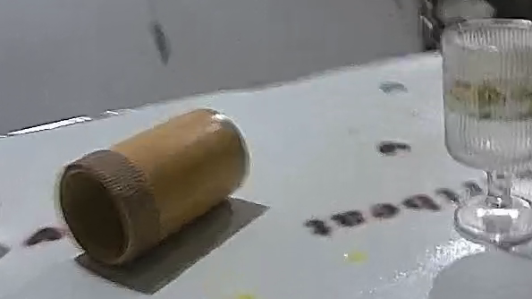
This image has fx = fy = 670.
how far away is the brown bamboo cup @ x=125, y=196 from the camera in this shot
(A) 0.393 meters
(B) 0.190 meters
(A)
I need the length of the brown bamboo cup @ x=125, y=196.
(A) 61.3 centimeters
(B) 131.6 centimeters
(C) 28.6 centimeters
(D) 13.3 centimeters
(D)
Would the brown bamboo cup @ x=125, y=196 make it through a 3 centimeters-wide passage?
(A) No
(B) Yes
(A)
